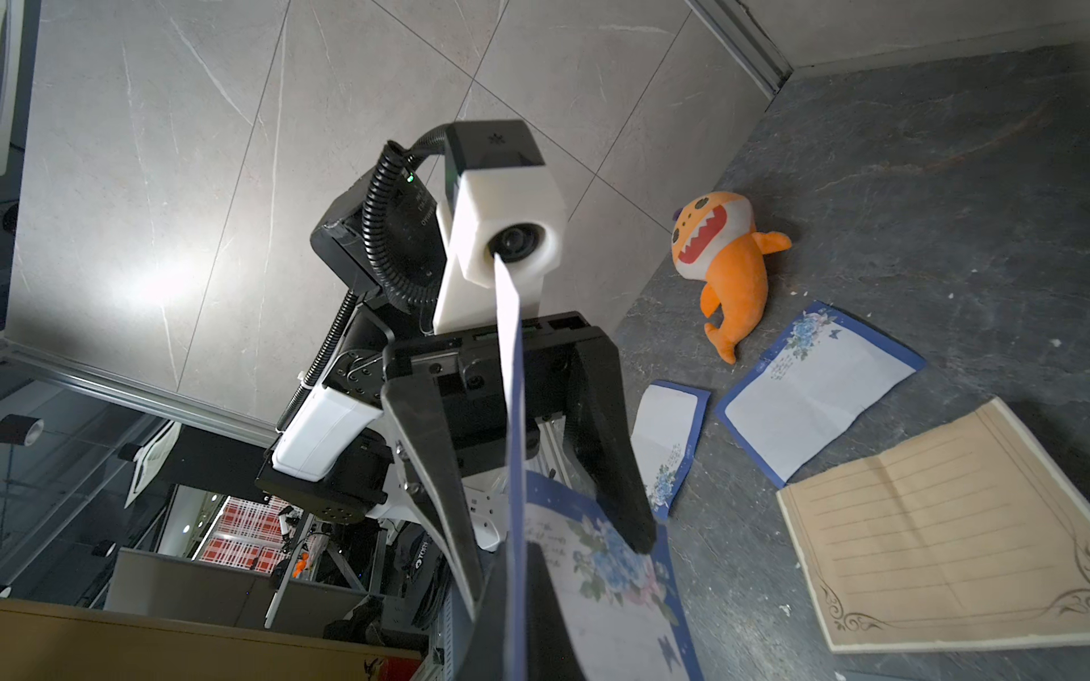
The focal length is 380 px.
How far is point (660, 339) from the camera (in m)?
0.64
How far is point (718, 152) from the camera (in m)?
0.71
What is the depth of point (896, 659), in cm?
29.1
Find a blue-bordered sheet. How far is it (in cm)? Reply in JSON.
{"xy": [813, 383], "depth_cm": 40.9}
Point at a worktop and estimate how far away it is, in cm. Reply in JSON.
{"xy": [944, 206], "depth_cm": 37.0}
